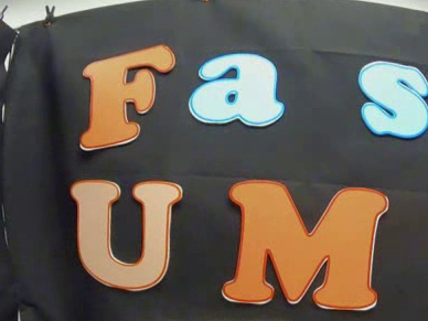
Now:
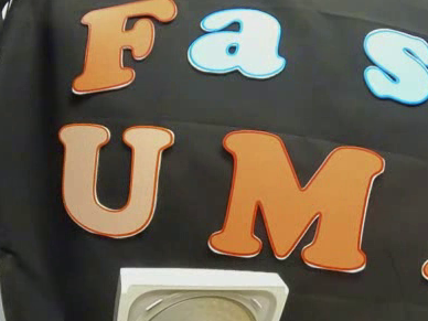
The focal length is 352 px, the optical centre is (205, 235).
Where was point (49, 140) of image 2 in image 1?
[61, 196]
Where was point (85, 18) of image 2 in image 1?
[86, 70]
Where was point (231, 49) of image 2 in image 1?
[230, 97]
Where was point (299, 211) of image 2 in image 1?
[308, 256]
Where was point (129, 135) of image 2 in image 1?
[139, 190]
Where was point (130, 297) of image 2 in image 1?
out of view
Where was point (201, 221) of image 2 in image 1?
[213, 271]
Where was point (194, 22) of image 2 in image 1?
[192, 71]
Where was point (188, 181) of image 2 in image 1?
[198, 234]
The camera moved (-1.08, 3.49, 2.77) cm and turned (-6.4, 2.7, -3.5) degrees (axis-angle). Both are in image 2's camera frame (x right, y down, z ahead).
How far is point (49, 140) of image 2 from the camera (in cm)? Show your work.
Match in image 1: (61, 196)
Lens distortion: too large to triangulate
Depth by eye ≈ 82.6 cm
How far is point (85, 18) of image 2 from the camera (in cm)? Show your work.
Match in image 1: (86, 70)
Lens distortion: too large to triangulate
Depth by eye ≈ 72.8 cm
